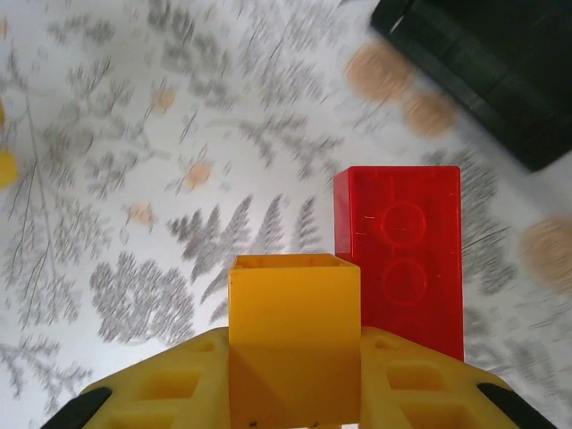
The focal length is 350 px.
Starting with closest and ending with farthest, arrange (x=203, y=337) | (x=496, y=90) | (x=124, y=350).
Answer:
(x=203, y=337)
(x=496, y=90)
(x=124, y=350)

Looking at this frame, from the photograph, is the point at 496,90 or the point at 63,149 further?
the point at 63,149

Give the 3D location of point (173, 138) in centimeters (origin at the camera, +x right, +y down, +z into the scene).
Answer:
(-7.4, -4.9, 22.5)

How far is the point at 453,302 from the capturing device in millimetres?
93

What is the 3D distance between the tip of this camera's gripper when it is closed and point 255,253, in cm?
11.5

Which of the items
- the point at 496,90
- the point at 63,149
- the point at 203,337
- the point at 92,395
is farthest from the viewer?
the point at 63,149

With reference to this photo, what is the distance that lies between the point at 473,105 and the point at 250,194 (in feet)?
0.428

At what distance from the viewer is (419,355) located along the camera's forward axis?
7.4cm

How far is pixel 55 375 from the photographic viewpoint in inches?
8.03

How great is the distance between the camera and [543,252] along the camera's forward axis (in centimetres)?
19.0

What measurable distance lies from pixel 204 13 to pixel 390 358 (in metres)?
0.250

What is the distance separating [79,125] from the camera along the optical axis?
0.233 metres

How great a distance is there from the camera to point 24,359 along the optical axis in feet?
0.681

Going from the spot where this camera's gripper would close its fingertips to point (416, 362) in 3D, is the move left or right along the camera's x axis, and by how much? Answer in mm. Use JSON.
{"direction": "right", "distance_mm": 25}

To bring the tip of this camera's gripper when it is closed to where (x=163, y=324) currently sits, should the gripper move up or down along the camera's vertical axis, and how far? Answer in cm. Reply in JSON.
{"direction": "down", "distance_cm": 2.9}

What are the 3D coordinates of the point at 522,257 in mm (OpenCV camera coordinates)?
(129, 24, 191)

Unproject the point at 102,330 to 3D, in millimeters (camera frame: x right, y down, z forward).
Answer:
(-111, 69, 206)

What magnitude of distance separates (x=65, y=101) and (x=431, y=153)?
0.244 meters

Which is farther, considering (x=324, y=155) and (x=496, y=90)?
(x=324, y=155)

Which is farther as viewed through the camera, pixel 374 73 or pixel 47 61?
pixel 47 61

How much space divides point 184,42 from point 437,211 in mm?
216

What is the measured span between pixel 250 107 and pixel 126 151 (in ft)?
0.282

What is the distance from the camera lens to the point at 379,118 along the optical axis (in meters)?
0.213

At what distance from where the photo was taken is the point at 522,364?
7.13 inches

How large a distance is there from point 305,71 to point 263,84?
0.092ft

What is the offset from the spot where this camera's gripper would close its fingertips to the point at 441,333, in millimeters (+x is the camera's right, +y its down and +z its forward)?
(40, -3, 0)

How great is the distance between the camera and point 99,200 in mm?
222
